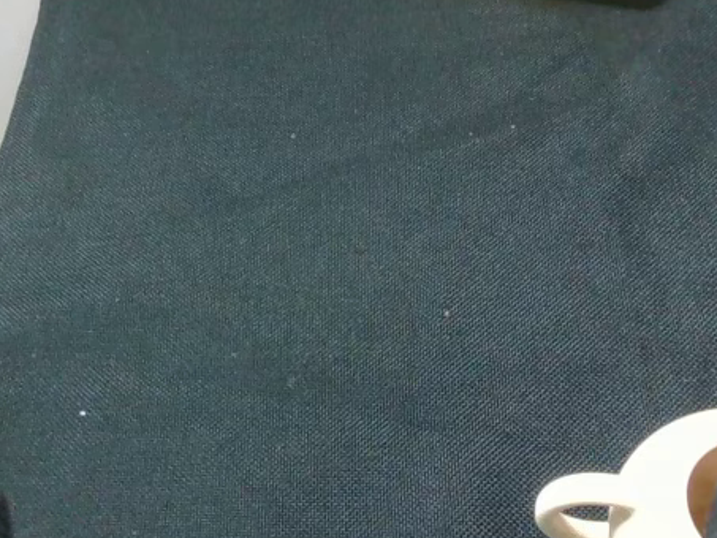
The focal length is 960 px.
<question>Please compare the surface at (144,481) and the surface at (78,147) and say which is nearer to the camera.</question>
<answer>The surface at (144,481) sits closer.</answer>
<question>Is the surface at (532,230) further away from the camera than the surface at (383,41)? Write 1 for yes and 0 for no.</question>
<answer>0</answer>
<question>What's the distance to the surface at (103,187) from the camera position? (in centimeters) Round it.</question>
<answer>It's 46 cm away.</answer>
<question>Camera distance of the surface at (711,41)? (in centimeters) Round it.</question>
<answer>The depth is 48 cm.</answer>
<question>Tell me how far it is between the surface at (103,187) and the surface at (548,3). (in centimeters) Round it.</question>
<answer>Best guess: 24 cm.</answer>
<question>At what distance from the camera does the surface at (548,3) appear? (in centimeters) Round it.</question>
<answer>Its depth is about 51 cm.</answer>
